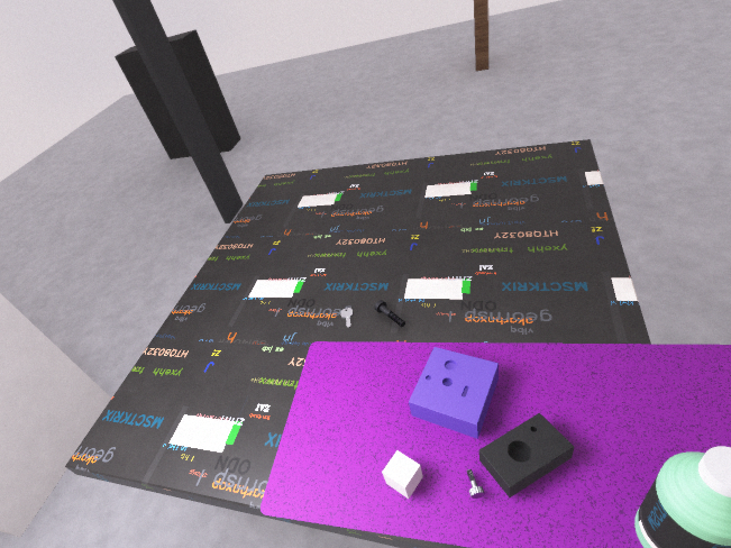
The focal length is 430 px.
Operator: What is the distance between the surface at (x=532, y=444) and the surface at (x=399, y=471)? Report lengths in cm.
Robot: 13.9 cm
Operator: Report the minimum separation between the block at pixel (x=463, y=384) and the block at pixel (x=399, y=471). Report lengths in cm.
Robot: 5.8 cm
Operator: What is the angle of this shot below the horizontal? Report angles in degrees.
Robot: 40 deg
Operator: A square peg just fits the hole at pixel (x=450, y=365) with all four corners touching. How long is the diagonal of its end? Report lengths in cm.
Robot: 1.5 cm
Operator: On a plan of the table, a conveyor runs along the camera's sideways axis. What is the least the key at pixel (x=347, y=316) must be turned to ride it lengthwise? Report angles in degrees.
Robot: 83 deg
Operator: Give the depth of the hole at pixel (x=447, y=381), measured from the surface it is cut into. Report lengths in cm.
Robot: 0.8 cm
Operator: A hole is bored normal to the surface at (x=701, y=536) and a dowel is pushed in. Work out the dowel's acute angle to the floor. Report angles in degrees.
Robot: 1 deg
